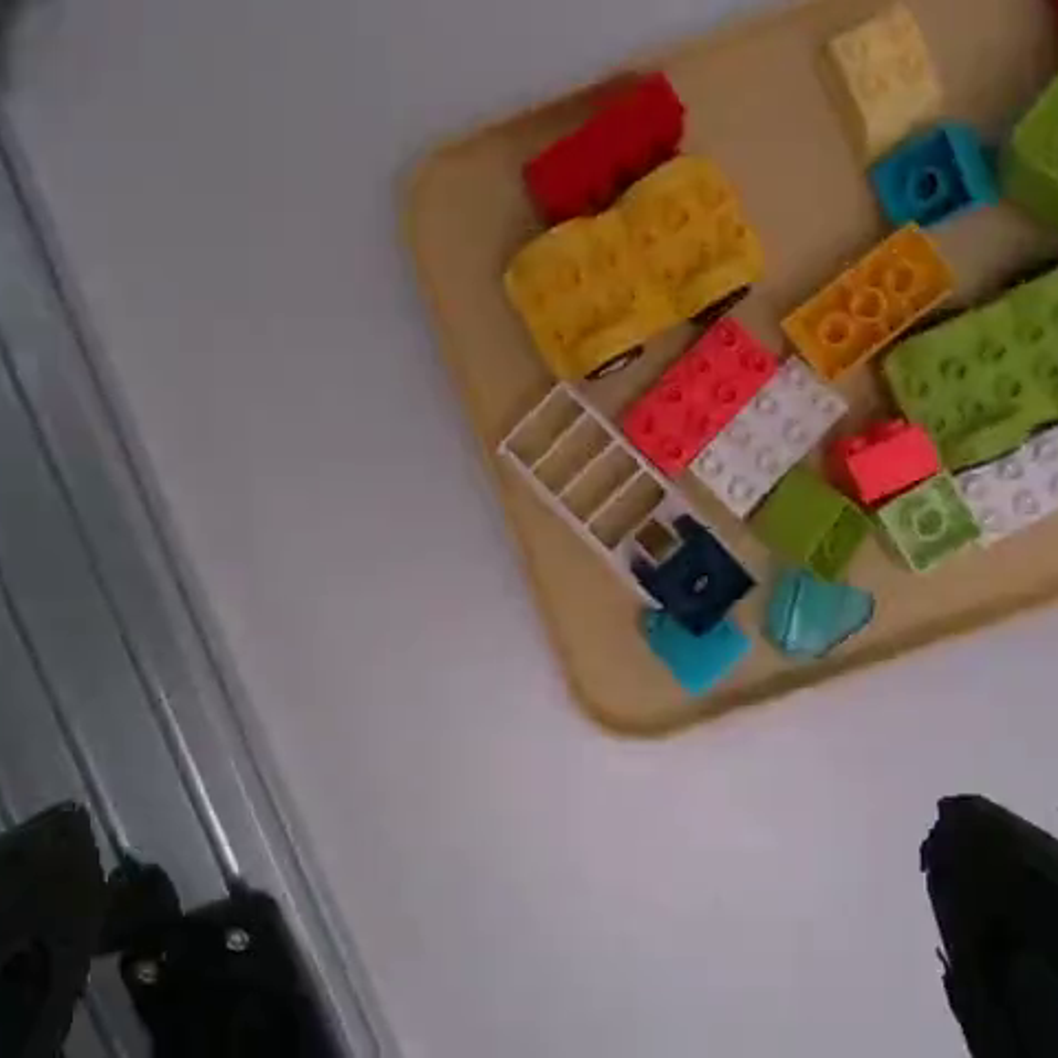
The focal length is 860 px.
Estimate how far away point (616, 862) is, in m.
0.386
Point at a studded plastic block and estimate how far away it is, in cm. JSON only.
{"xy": [880, 296], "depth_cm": 33.4}
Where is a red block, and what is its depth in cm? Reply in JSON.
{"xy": [713, 380], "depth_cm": 35.2}
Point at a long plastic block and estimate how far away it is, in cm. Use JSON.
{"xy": [1056, 351], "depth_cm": 33.3}
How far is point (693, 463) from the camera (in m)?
0.357
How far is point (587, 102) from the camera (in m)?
0.352
